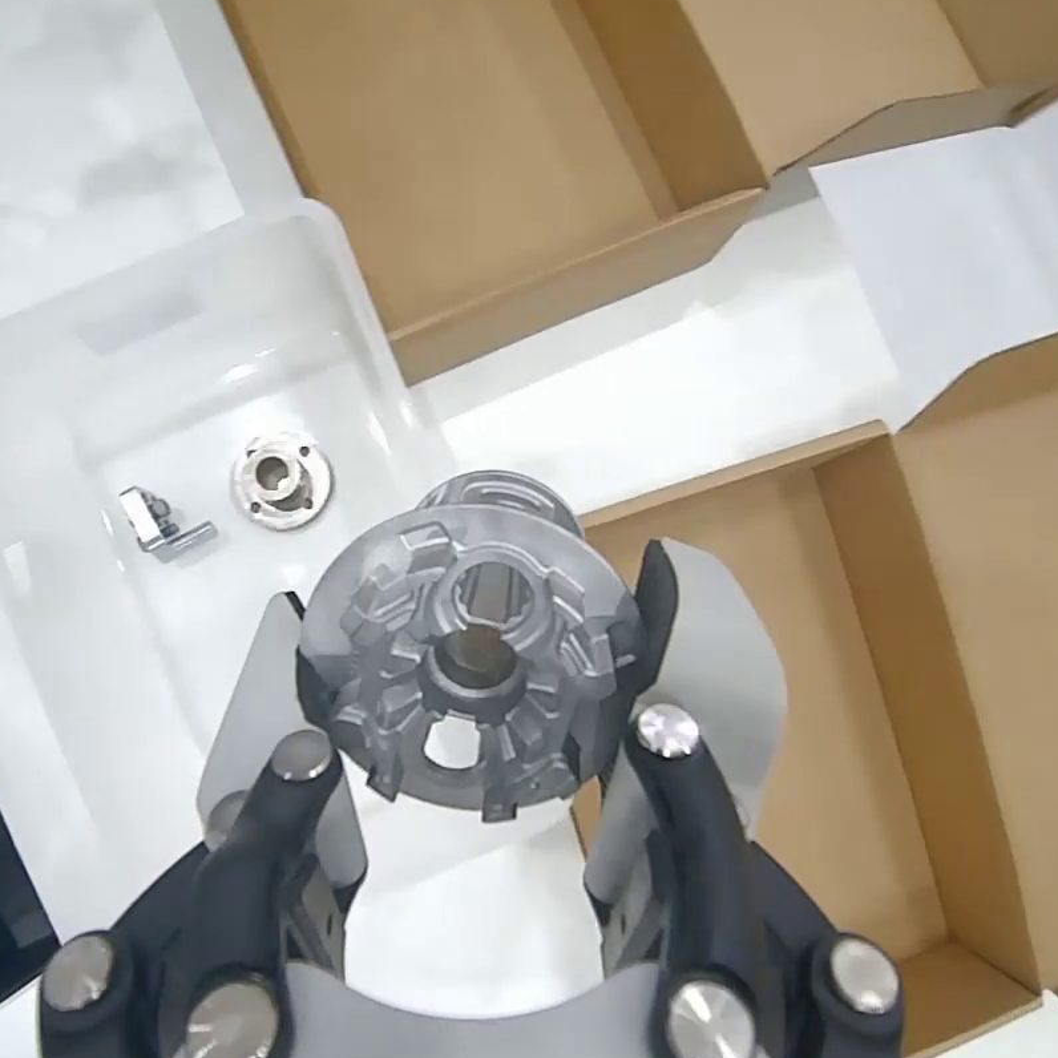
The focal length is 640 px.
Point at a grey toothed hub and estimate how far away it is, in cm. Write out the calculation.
Pixel: (476, 606)
Endpoints: (379, 525), (574, 791)
Apparent span = sqrt((574 - 379)^2 + (791 - 525)^2) = 330 px
Actual span ≈ 5.7 cm
Depth = focal length * actual span / apparent span = 640 * 5.7 / 330 = 11.1 cm
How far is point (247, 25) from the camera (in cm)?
37.2
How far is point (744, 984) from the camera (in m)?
0.061
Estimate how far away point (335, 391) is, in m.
0.374
